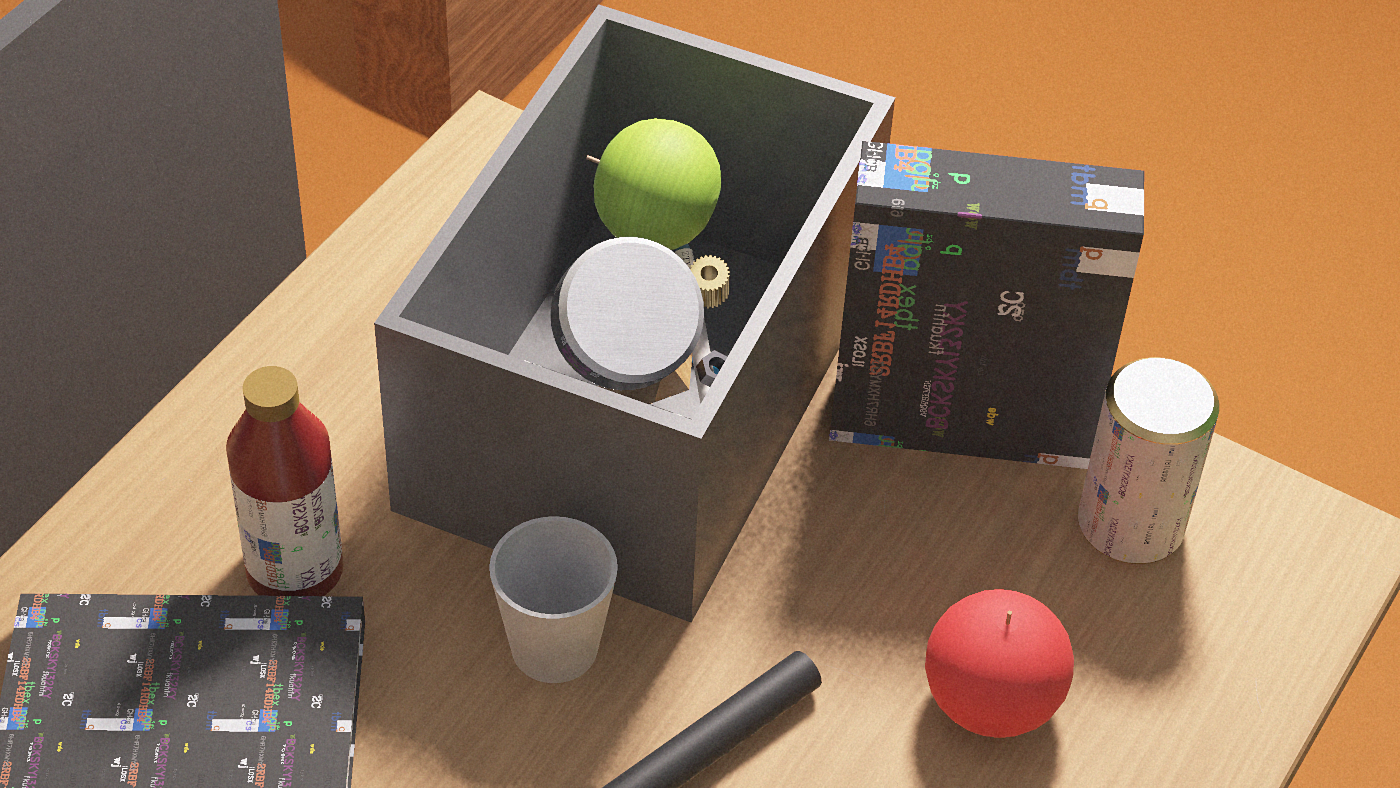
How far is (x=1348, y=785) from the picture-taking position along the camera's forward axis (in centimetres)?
253.8

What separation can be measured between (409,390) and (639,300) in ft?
0.47

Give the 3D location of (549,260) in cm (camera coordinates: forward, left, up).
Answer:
(170.6, 9.7, 8.6)

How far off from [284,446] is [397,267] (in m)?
0.30

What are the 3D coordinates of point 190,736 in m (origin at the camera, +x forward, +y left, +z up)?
(1.467, 0.283, -0.190)

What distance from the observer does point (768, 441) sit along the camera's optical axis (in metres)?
1.60

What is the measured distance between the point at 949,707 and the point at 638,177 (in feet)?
1.19

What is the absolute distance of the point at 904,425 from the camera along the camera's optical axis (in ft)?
5.37

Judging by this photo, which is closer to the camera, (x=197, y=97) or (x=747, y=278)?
(x=747, y=278)

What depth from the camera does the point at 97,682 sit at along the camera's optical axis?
148.9cm

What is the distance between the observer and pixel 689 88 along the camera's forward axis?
1668mm

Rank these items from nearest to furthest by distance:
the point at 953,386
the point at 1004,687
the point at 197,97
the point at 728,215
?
the point at 1004,687 < the point at 953,386 < the point at 728,215 < the point at 197,97

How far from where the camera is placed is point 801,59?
319.1cm

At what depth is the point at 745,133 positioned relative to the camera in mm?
1676

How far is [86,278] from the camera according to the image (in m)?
1.88

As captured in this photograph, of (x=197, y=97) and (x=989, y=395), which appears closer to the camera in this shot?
(x=989, y=395)

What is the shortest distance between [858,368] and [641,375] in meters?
0.16
